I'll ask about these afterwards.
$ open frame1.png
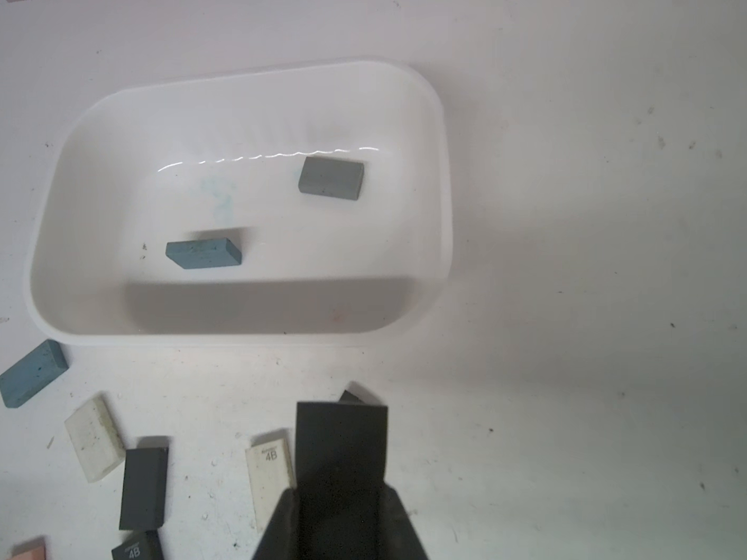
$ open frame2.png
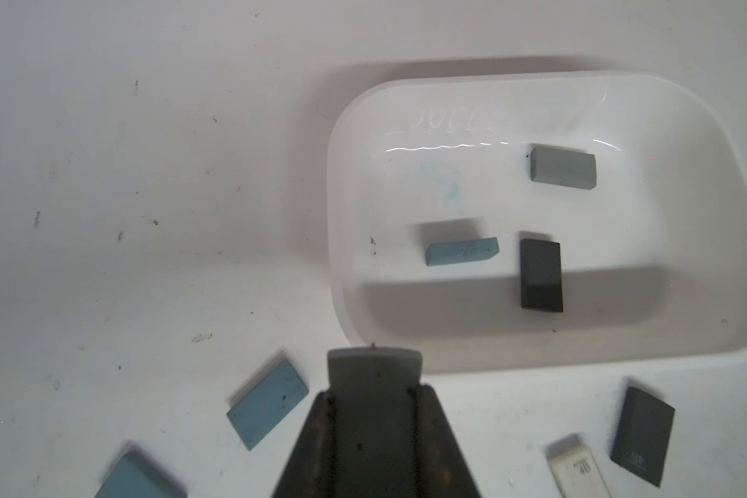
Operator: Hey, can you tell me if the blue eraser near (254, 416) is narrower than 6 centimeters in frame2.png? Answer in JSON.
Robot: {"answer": true}
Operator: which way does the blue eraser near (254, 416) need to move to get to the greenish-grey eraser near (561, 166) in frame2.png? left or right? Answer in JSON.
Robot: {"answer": "right"}
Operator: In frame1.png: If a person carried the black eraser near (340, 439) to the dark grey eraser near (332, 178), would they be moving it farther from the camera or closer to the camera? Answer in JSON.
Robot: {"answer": "farther"}
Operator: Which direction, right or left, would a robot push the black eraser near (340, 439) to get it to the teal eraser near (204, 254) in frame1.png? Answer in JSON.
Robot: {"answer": "left"}
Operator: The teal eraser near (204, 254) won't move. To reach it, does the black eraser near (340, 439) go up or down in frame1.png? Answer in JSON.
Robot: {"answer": "up"}
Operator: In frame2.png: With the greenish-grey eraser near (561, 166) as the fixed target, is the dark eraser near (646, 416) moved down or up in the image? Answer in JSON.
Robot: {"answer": "up"}
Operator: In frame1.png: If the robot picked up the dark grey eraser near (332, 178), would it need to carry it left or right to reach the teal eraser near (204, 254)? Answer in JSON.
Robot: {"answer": "left"}
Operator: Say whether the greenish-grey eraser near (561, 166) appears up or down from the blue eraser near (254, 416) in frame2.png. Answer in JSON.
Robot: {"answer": "up"}
